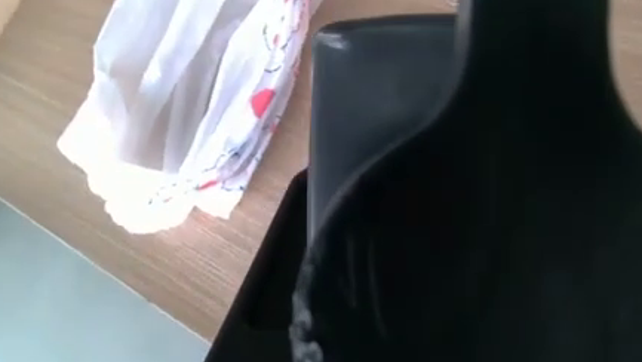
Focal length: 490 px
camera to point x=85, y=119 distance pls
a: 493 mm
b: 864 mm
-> a
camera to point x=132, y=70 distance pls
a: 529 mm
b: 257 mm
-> a
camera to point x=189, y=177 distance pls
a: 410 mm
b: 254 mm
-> a
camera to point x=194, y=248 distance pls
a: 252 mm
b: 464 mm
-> b
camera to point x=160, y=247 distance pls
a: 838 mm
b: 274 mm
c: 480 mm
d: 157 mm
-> c
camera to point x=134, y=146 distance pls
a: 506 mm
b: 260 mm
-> a
